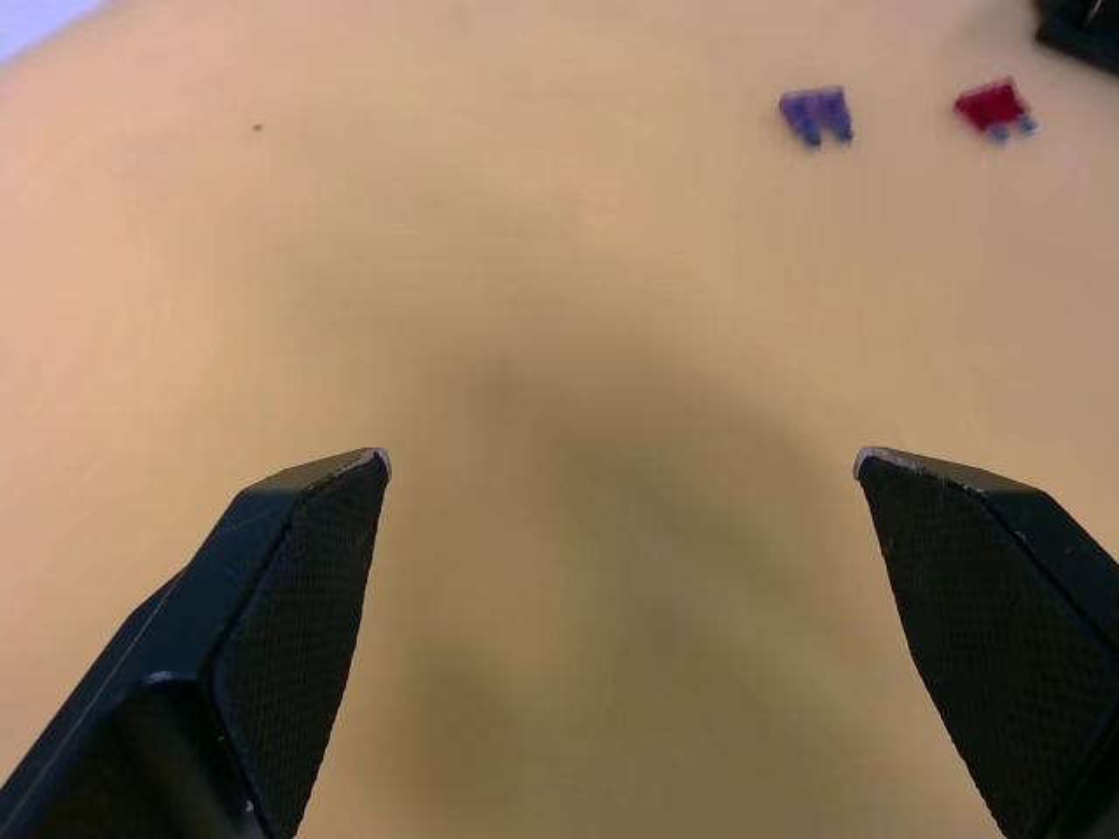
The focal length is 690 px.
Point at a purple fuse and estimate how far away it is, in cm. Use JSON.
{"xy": [817, 116], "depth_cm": 20.2}
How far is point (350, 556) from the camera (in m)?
0.087
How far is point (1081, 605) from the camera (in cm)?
6.1
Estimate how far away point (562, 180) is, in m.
0.199
